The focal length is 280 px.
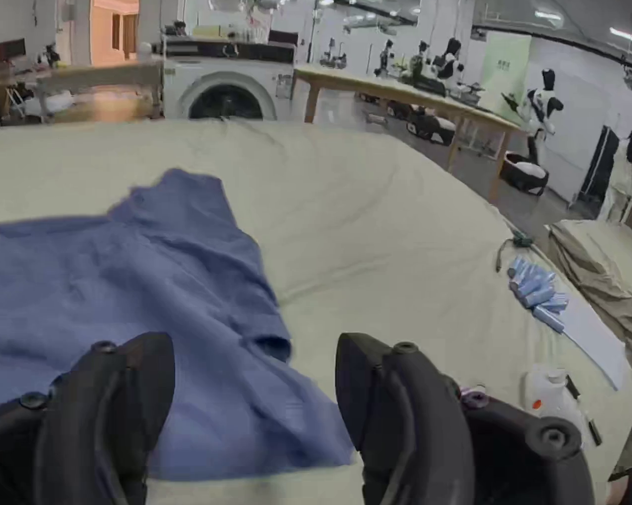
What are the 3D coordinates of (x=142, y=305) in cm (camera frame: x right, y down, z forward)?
(-15.7, 5.4, 22.7)

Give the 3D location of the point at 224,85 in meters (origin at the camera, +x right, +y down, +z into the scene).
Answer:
(-0.378, -0.731, 1.041)

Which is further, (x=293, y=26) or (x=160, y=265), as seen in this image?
(x=293, y=26)

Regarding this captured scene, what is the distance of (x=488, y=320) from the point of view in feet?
1.122

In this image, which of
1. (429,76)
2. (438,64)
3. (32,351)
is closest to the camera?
(32,351)

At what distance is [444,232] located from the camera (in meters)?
0.494

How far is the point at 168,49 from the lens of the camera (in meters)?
0.854

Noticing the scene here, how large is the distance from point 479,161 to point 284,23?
18.786ft

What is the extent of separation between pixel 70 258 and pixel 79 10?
689.2 centimetres

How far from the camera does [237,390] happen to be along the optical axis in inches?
7.74

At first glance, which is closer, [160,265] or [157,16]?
[160,265]

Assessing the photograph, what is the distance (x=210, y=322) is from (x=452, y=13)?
7238mm

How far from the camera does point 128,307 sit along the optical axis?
224 millimetres

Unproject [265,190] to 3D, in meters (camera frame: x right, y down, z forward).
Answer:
(-0.084, -0.105, 0.467)

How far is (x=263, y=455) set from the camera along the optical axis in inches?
6.72

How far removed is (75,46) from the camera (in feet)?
10.378

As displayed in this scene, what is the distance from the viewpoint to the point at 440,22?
440.2 centimetres

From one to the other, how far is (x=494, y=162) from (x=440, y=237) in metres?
4.453

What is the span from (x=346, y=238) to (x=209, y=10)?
7.984m

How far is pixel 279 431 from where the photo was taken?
0.598ft

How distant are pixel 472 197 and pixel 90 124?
3.808 feet

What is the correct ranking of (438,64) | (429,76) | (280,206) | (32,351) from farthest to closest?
(429,76)
(438,64)
(280,206)
(32,351)

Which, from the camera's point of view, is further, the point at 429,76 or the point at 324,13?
the point at 324,13
